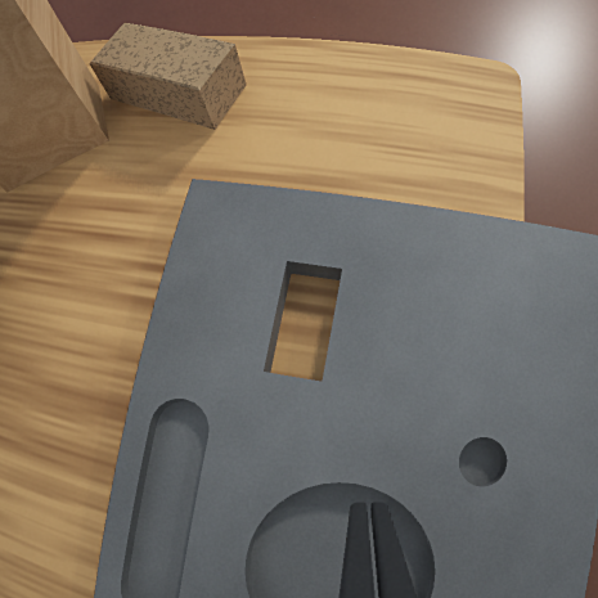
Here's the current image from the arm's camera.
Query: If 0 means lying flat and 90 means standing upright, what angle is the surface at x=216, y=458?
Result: 0 degrees
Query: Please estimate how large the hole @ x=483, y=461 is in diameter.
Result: 1.5 cm
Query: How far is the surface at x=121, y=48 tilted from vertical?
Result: 90 degrees
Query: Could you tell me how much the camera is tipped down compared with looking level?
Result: 70 degrees
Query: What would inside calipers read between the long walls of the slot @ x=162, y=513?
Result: 2.0 cm
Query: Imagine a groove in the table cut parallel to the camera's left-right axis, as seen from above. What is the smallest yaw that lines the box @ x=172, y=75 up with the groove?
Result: 26 degrees
